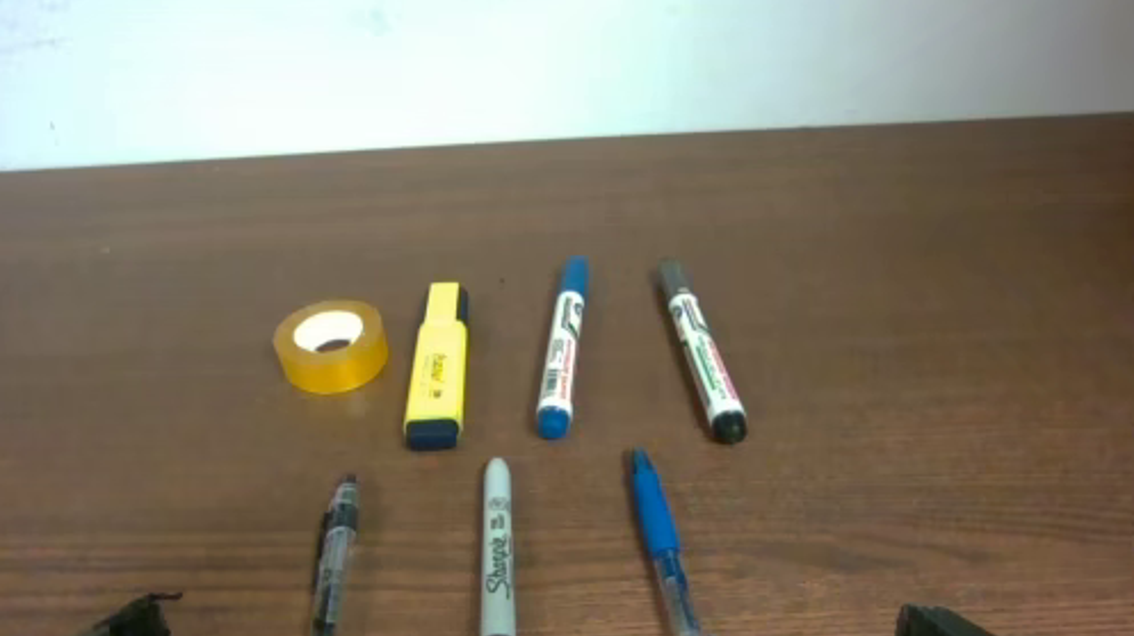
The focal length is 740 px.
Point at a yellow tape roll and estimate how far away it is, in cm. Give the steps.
Pixel: (331, 349)
Edges: (280, 364), (382, 330)
Span in the image = sqrt((382 - 280)^2 + (364 - 330)^2) = 108 px
Real span: about 5.2 cm
Distance = focal length * real span / span in the image = 740 * 5.2 / 108 = 35.6 cm
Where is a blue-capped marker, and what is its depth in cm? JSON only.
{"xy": [555, 397], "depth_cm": 33.6}
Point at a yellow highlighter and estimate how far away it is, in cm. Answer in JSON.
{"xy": [439, 370], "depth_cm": 35.5}
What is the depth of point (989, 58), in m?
0.579
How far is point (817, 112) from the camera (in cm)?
60.0
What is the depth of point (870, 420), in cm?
34.0
